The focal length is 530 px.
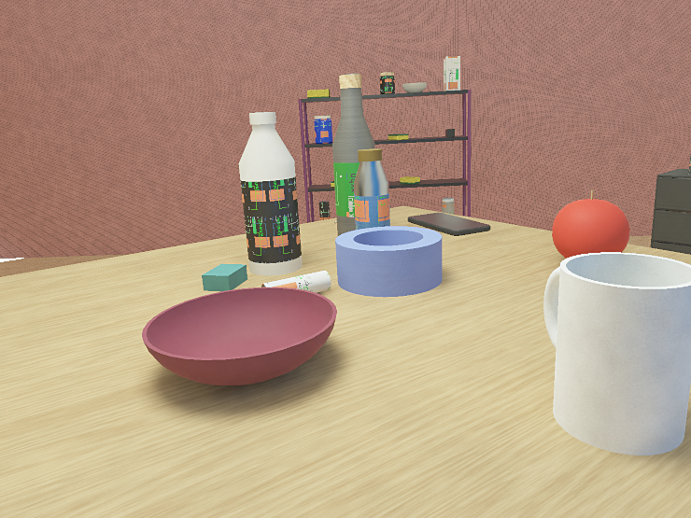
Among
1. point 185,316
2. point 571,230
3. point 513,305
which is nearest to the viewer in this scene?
point 185,316

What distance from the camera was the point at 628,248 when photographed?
25.80 inches

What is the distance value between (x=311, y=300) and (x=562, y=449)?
222mm

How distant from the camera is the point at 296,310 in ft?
1.46

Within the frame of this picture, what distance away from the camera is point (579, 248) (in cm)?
57.0

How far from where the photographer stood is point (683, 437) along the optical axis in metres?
0.28

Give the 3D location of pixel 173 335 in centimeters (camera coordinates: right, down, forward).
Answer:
(-13.4, 5.9, 41.2)

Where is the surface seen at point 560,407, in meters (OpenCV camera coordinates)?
(0.122, 0.084, 0.302)

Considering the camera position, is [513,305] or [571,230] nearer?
[513,305]

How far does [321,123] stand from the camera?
2.53m

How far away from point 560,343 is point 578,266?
0.161 ft

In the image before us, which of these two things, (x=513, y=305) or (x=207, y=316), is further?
(x=513, y=305)

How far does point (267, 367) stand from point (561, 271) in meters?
0.19

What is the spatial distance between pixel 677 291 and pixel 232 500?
237 mm

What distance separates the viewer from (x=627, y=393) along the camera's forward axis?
0.27 metres

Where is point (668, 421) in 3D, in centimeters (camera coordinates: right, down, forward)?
(16.5, 8.3, 27.2)

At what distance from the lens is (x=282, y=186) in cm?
60.4

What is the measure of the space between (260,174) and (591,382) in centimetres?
42.0

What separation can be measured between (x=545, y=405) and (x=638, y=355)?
3.15 inches

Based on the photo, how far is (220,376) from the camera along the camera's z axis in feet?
1.10

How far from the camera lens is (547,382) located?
353 mm

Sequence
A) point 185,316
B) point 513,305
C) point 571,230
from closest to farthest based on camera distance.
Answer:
point 185,316 < point 513,305 < point 571,230
